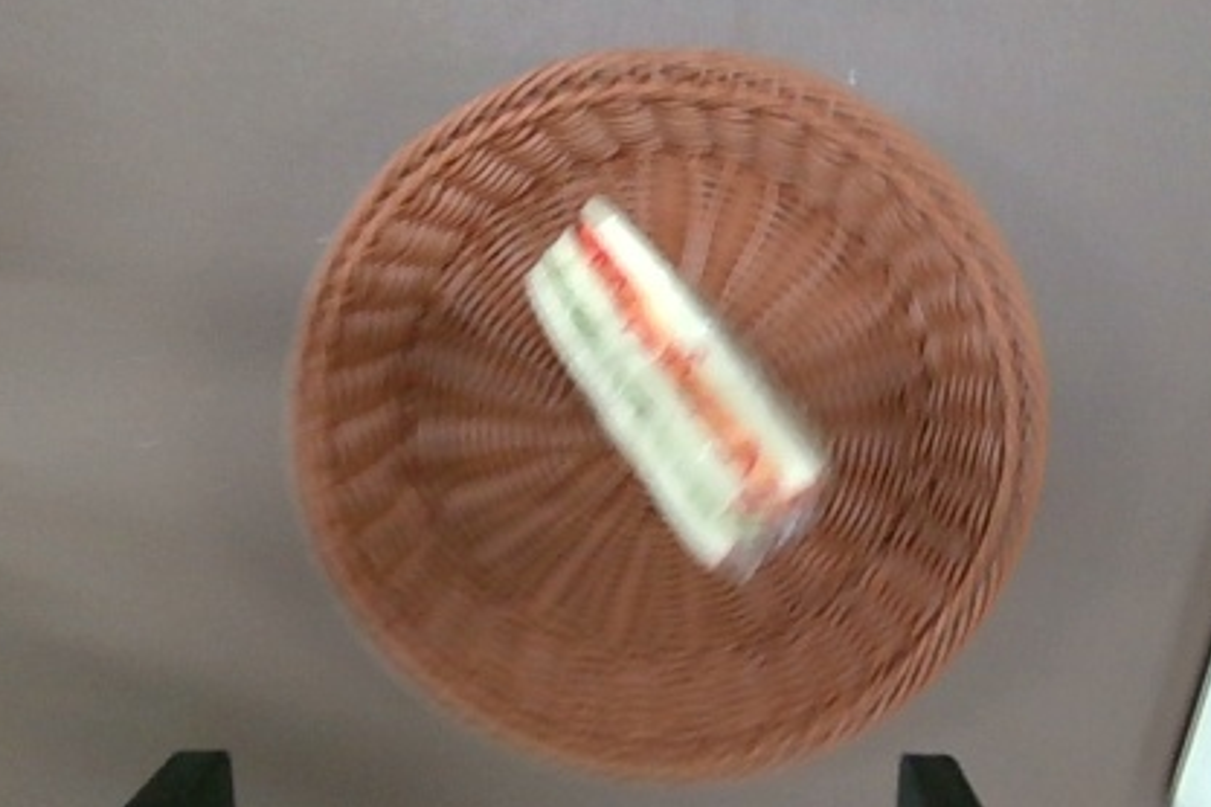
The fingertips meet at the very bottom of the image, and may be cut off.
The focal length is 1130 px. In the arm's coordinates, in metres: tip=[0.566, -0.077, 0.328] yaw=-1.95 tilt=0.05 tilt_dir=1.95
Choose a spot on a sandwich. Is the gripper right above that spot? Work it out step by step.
Sandwich: at (675, 384)
Where the gripper would land: (644, 428)
Gap right in the image ≈ 0.010 m
Gap up in the image ≈ 0.015 m
Image right, in the arm's axes = (cos(yaw), sin(yaw)) = (cos(-1.95), sin(-1.95)) = (-0.370, -0.929)
Image up, in the arm's axes = (-sin(yaw), cos(yaw)) = (0.929, -0.370)
Move = gap right · image right + gap up · image up = 0.010 · (-0.370, -0.929) + 0.015 · (0.929, -0.370) = (0.010, -0.015) m
Target = tip + move = (0.566, -0.077) + (0.010, -0.015) = (0.576, -0.092) m
Distance to move = √(0.010² + (-0.015)²) = 0.018 m
Lined up (within 0.02 m)? 0.018 < 0.02, so yes
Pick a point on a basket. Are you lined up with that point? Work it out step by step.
Basket: at (402, 422)
Where the gripper would land: (644, 428)
Gap right in the image ≈ -0.107 m
Gap up in the image ≈ -0.016 m
Image right, in the arm's axes = (cos(yaw), sin(yaw)) = (cos(-1.95), sin(-1.95)) = (-0.370, -0.929)
Image up, in the arm's axes = (-sin(yaw), cos(yaw)) = (0.929, -0.370)
Move = gap right · image right + gap up · image up = -0.107 · (-0.370, -0.929) + (-0.016) · (0.929, -0.370) = (0.025, 0.105) m
Target = tip + move = (0.566, -0.077) + (0.025, 0.105) = (0.591, 0.028) m
Distance to move = √(0.025² + 0.105²) = 0.108 m
Lined up (within 0.02 m)? 0.108 ≥ 0.02, so no
